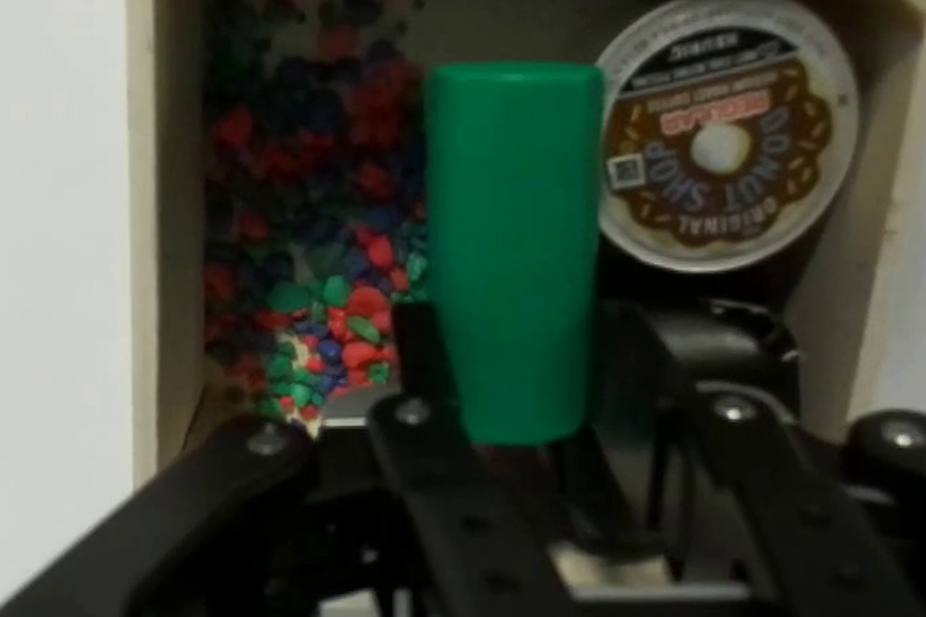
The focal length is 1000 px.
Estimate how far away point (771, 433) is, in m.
0.121
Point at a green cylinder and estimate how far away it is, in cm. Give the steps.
Location: (515, 111)
Endpoints: (514, 63), (514, 444)
Apparent size = 444 - 63 = 381 px
Physical size ≈ 6.2 cm
Distance = focal length * physical size / apparent size = 1000 * 6.2 / 381 = 16.3 cm
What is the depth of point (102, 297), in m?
0.241
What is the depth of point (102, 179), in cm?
23.3
